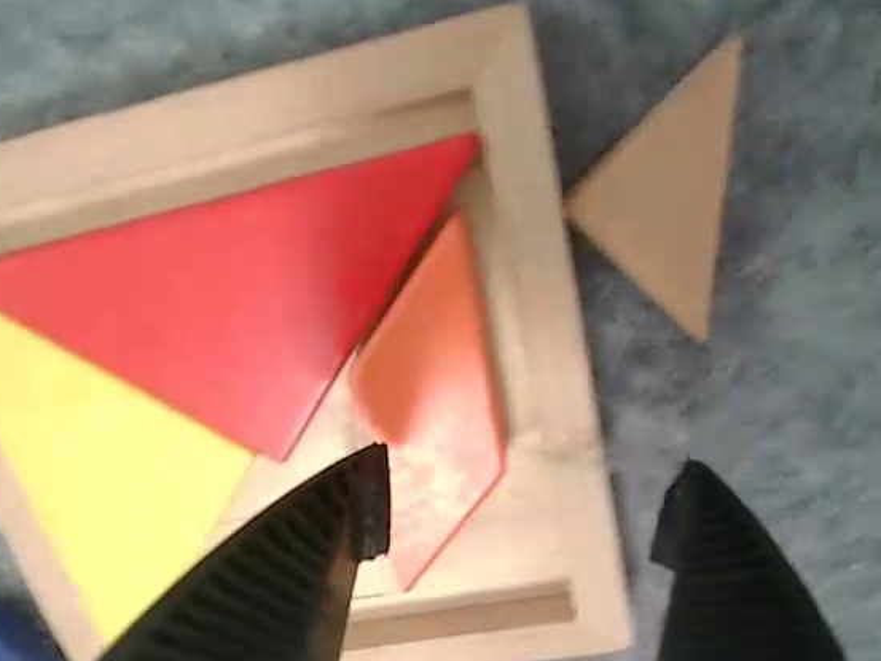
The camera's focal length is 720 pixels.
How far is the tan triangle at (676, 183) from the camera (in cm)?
11.6
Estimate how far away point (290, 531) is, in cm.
10.3
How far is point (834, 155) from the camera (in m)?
0.117
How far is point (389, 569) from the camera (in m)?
0.153
